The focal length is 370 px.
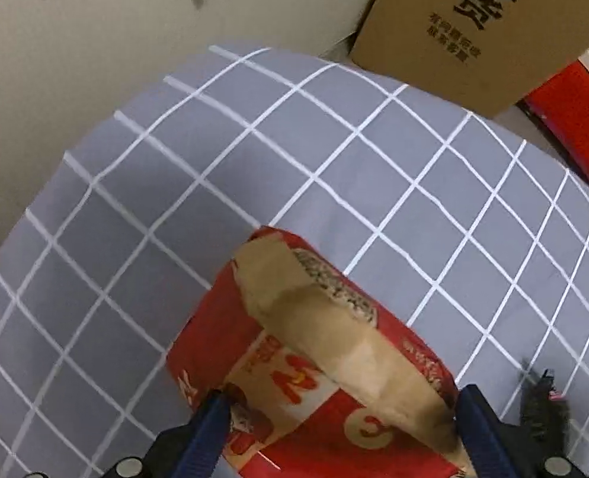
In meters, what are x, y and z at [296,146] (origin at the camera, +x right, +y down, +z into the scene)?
(0.000, -0.043, 0.164)

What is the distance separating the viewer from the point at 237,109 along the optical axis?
0.165 m

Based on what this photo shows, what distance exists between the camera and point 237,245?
0.496ft

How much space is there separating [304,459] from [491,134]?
193mm

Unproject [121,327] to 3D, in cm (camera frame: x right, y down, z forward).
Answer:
(-7.3, 3.4, 13.7)

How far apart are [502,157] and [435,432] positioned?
16.1 centimetres

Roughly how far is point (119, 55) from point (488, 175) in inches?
16.77

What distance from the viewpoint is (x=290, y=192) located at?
159 mm

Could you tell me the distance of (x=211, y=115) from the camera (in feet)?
0.534

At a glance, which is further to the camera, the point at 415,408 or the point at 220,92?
the point at 220,92

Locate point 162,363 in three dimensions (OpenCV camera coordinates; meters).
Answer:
(-0.056, 0.049, 0.136)

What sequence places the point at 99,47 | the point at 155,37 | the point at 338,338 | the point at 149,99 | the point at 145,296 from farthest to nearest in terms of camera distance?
the point at 155,37 → the point at 99,47 → the point at 149,99 → the point at 145,296 → the point at 338,338

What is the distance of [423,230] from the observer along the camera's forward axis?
0.539 feet

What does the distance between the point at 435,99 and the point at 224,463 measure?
21.0 centimetres

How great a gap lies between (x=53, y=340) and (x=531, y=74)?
935mm

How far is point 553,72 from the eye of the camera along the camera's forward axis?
0.608 metres

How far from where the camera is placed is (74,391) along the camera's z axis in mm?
128

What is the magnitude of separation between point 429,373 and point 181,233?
4.35 inches

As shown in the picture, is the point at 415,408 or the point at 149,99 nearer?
the point at 415,408

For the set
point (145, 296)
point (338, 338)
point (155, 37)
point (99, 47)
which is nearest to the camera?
point (338, 338)

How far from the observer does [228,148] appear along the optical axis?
16.0cm

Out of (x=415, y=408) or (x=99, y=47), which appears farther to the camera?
(x=99, y=47)

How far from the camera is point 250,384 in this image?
10.1 centimetres
